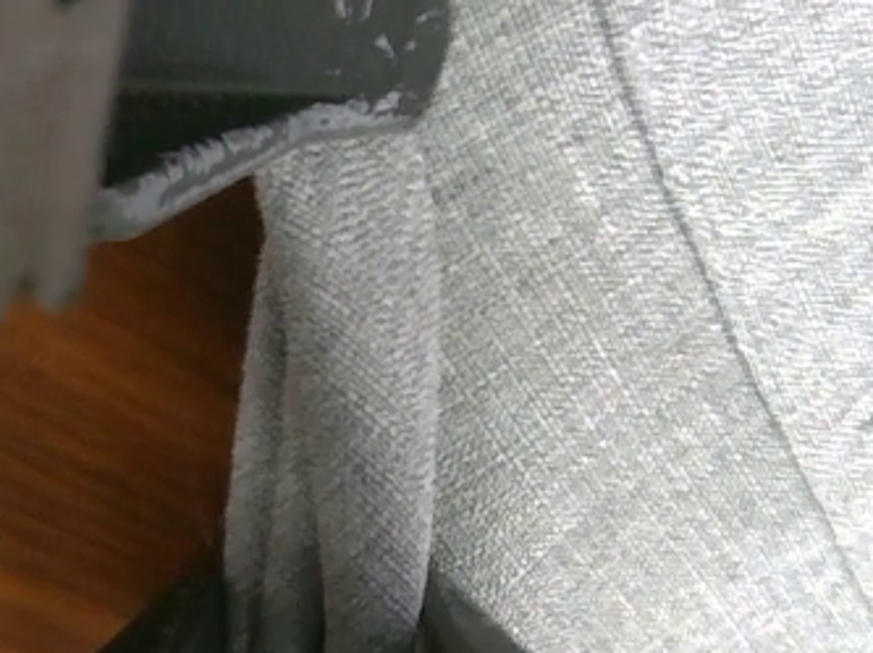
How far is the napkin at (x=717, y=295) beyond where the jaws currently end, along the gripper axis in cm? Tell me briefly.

About 2.9 cm along the axis.

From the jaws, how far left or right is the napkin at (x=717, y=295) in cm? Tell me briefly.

5.7 cm to the right or so.

